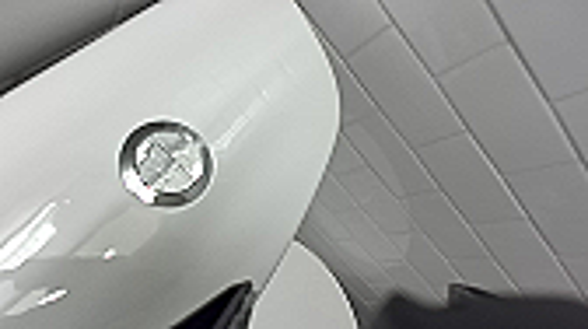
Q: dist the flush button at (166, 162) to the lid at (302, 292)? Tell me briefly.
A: Looks like 0.575 m.
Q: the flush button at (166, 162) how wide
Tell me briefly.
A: 0.056 m wide.
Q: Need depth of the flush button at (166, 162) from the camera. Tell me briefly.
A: Approximately 0.205 m.
